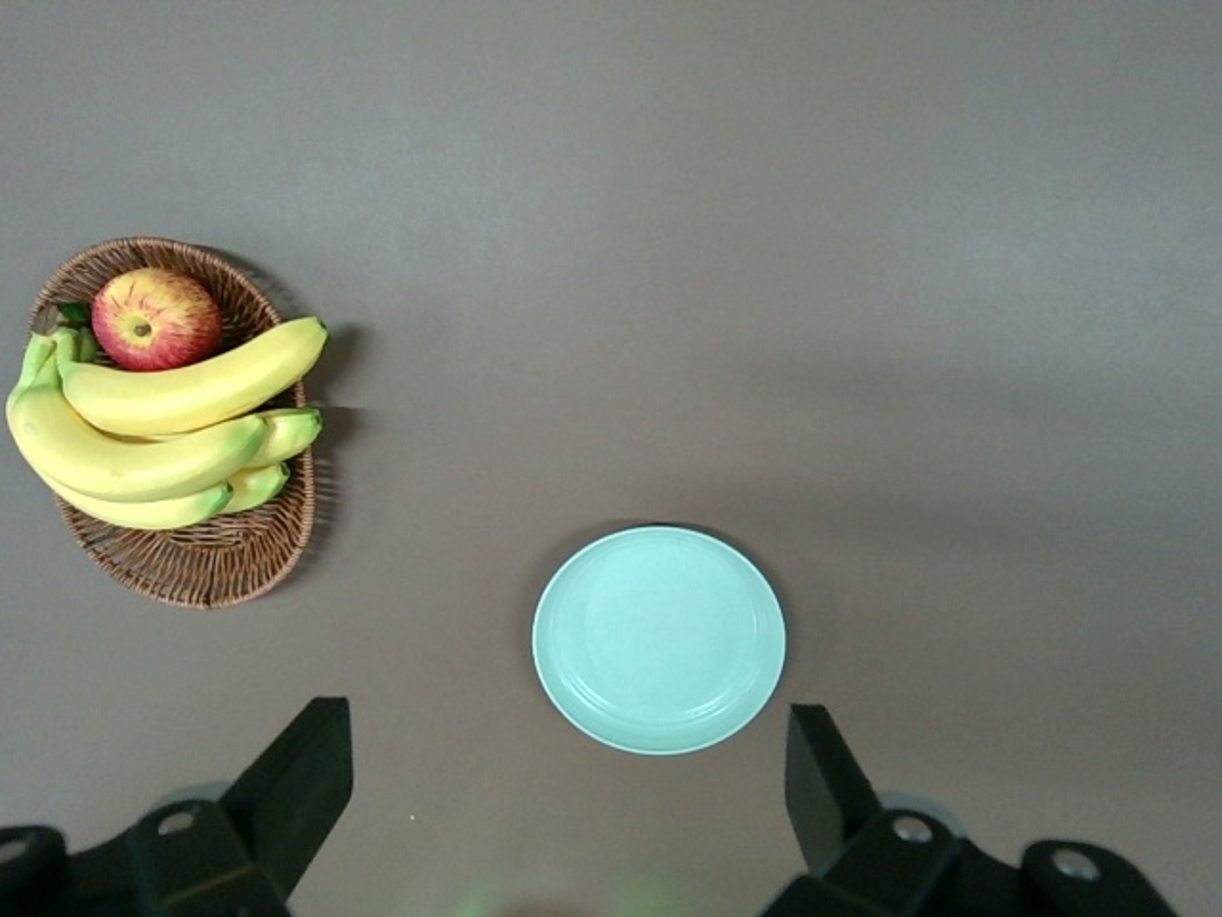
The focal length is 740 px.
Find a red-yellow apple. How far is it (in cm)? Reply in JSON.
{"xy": [155, 319], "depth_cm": 49.3}
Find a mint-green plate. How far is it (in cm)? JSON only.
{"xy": [659, 625], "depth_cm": 60.1}
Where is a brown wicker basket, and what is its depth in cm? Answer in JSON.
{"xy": [222, 562], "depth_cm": 59.4}
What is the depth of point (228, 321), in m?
0.552
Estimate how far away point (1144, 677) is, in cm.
60.0
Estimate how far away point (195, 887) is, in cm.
8.4
